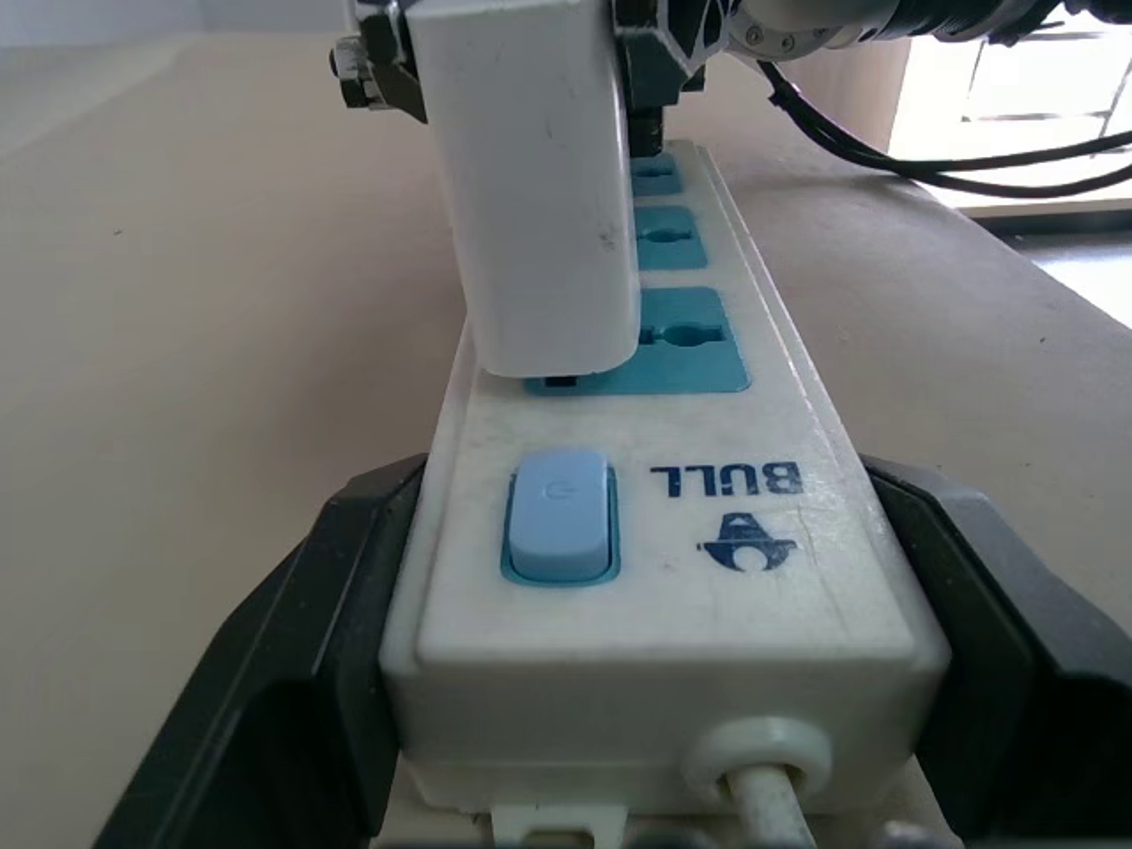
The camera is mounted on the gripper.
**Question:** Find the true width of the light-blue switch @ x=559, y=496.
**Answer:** 1.1 cm

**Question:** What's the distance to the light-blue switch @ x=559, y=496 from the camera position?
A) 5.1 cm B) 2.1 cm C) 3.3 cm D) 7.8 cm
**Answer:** D

